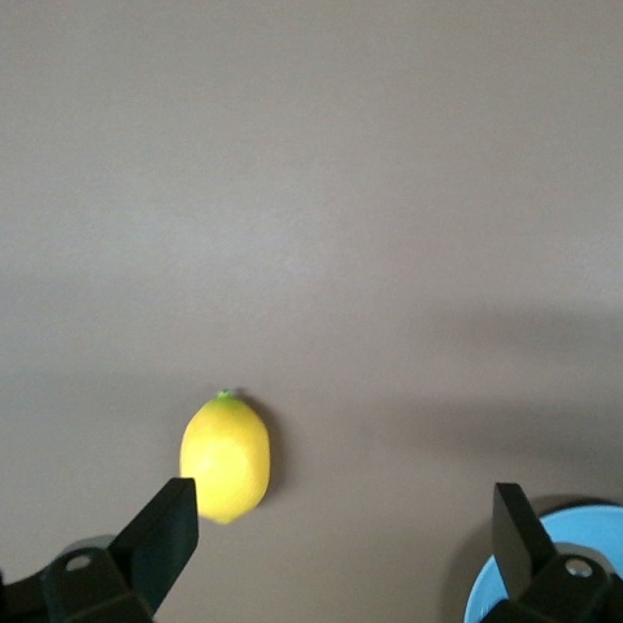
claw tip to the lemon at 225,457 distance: 0.201 m.
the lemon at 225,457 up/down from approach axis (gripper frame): 0.048 m down.
